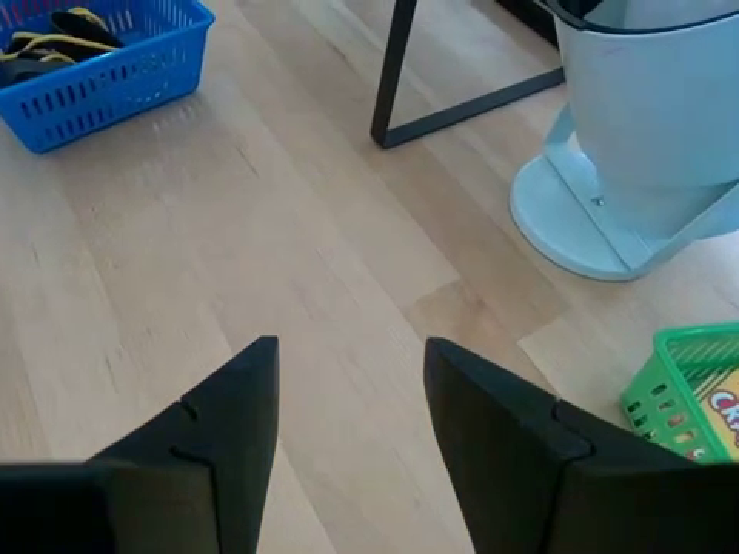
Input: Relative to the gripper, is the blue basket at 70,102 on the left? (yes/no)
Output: Yes
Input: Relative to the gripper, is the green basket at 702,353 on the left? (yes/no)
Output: No
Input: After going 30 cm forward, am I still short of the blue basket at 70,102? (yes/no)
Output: No
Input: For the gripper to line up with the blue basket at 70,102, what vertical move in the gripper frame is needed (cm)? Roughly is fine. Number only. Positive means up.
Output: 5
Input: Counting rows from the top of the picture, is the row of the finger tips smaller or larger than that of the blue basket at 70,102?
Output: Larger
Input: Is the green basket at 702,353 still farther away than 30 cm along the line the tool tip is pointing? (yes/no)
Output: No
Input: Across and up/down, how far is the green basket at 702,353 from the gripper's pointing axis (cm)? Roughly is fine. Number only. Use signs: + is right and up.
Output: (17, -6)
